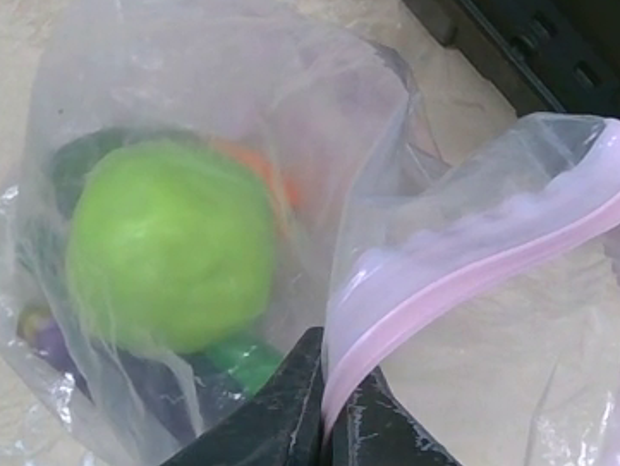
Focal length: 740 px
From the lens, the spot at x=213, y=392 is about 31.5 cm away.
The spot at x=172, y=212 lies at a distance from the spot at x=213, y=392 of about 7.7 cm.
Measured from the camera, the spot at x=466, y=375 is 37.7 cm away.
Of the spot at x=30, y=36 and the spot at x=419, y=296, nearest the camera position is the spot at x=419, y=296.
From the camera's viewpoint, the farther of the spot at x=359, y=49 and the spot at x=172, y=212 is the spot at x=359, y=49.
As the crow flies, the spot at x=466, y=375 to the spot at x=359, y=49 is 18.0 cm.
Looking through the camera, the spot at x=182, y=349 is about 31.3 cm away.
